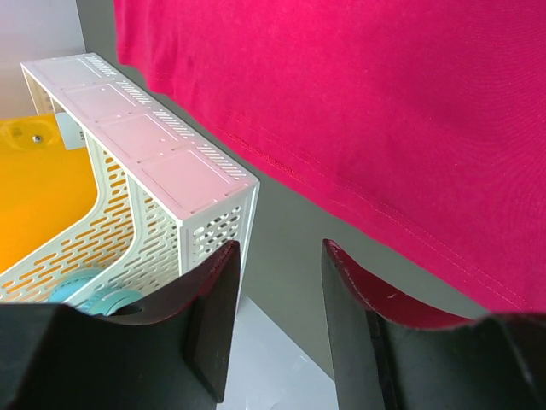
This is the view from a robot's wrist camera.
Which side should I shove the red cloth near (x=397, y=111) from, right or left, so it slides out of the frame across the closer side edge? left
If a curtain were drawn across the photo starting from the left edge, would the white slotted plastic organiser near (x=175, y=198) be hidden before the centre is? yes
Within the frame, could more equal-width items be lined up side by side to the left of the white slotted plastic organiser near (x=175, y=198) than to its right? no
